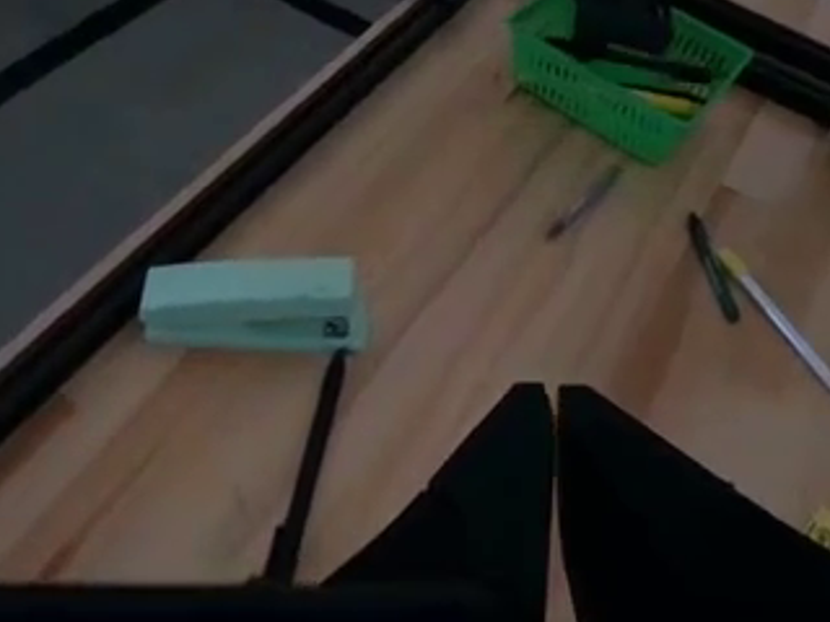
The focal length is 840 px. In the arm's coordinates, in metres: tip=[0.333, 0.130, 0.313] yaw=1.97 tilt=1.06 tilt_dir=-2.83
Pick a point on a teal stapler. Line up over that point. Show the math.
Teal stapler: pixel (250, 301)
Spot straight below the gripper: below the image
Gap right in the image: about -0.096 m
Gap up in the image: about 0.220 m
Image right, in the arm's axes = (cos(yaw), sin(yaw)) = (cos(1.97), sin(1.97)) = (-0.389, 0.921)
Image up, in the arm's axes = (-sin(yaw), cos(yaw)) = (-0.921, -0.389)
Move = gap right * image right + gap up * image up = -0.096 * (-0.389, 0.921) + 0.220 * (-0.921, -0.389) = (-0.165, -0.174) m
Target = tip + move = (0.333, 0.130) + (-0.165, -0.174) = (0.168, -0.044) m
Distance to move = sqrt((-0.165)^2 + (-0.174)^2) = 0.240 m
Already lined up (within 0.02 m)? 0.240 >= 0.02, so no
